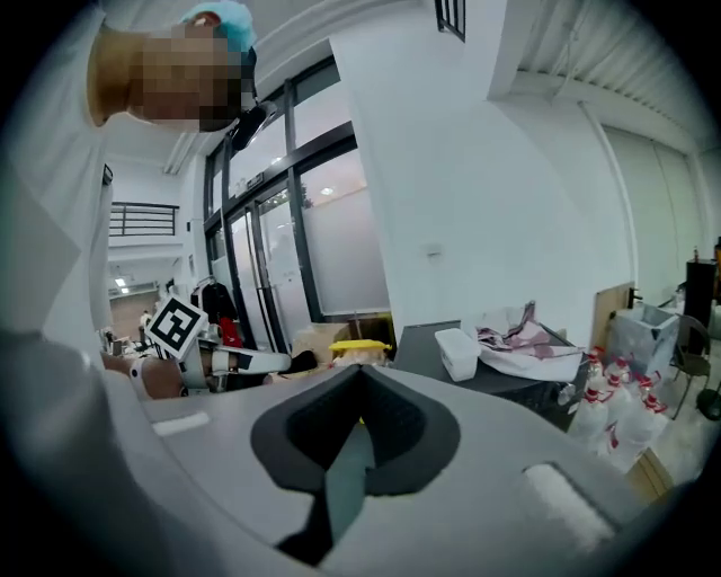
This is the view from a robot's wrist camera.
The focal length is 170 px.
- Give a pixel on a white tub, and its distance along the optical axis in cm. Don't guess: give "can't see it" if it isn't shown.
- <461, 352>, 35.4 centimetres
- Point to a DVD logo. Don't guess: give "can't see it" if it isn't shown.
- can't see it
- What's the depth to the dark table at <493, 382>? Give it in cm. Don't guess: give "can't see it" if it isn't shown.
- 31.8 centimetres, roughly.
